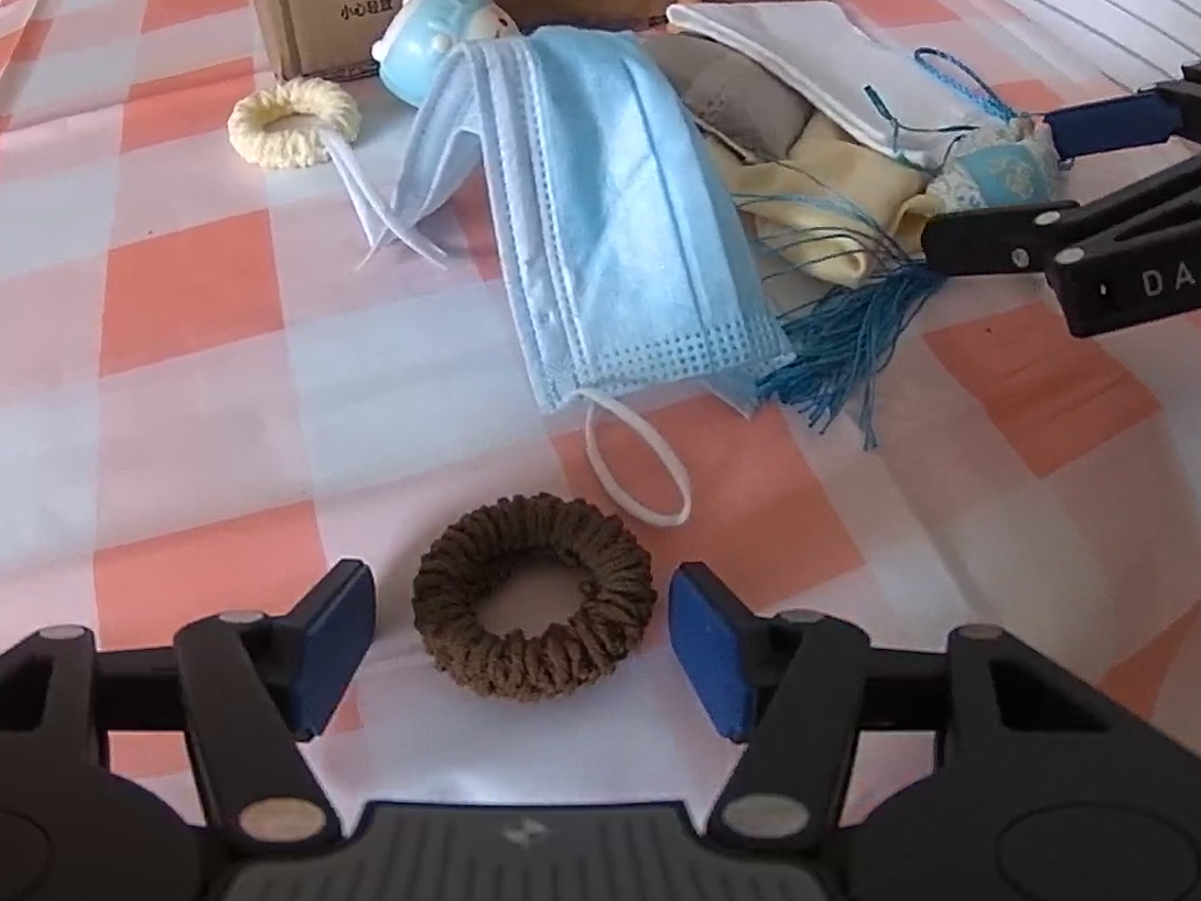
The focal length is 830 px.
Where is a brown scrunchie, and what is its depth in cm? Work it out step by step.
Pixel: (506, 536)
Edge pixels: (415, 618), (651, 575)
Size in pixels = √((651 - 415)² + (618 - 575)²) = 240 px
Real size ≈ 4.4 cm
Distance from the camera = focal length · real size / size in pixels = 830 · 4.4 / 240 = 15.2 cm
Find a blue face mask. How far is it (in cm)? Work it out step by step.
Pixel: (628, 262)
Edge pixels: (439, 72), (751, 407)
Size in pixels = √((751 - 439)² + (407 - 72)²) = 458 px
Real size ≈ 10.9 cm
Distance from the camera = focal length · real size / size in pixels = 830 · 10.9 / 458 = 19.8 cm
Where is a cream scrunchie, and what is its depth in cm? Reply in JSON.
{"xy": [315, 104], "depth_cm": 26.9}
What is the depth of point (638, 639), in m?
0.148
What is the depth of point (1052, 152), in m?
0.237
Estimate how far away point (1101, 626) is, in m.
0.150
